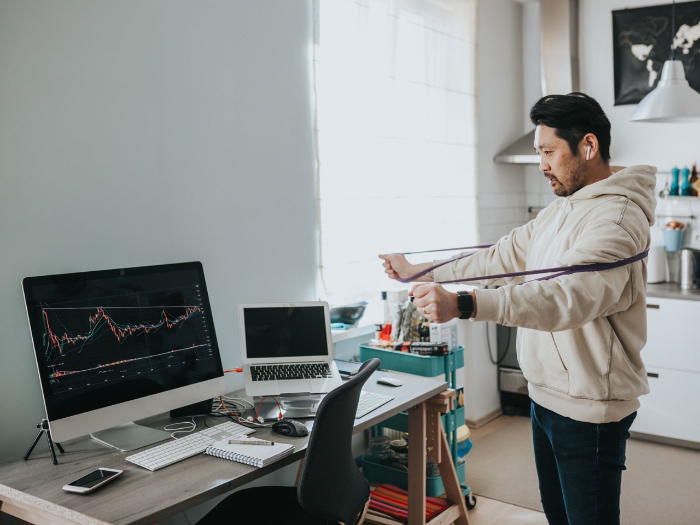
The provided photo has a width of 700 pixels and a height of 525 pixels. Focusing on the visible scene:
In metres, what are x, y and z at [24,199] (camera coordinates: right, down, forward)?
(-0.97, -0.19, 1.94)

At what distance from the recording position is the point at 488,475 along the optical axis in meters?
3.43

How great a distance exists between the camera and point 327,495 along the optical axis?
5.93 ft

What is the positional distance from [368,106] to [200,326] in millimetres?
1569

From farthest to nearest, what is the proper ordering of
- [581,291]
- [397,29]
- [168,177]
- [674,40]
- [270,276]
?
[674,40] → [397,29] → [270,276] → [168,177] → [581,291]

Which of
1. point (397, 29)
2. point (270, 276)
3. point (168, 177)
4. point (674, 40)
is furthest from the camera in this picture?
point (674, 40)

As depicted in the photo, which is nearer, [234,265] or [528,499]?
[234,265]

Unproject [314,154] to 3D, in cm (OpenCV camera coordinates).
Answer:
(-16, -49, 294)

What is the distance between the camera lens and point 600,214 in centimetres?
179

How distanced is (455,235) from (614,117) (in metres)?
1.46

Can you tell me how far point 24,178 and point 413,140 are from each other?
2.15 m

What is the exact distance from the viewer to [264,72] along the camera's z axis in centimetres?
270

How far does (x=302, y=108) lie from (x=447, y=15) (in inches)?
57.5

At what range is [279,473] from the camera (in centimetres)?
285

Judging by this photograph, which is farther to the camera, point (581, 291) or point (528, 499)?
point (528, 499)

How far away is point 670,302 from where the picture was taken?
12.3 ft

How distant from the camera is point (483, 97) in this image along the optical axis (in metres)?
4.25

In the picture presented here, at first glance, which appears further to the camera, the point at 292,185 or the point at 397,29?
the point at 397,29

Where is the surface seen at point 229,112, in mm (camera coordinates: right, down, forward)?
(-473, -591, 2572)

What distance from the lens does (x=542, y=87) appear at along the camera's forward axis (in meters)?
4.48

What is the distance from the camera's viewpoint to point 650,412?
3.85 metres

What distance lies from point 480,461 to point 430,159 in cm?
171

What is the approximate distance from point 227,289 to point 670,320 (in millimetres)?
2614
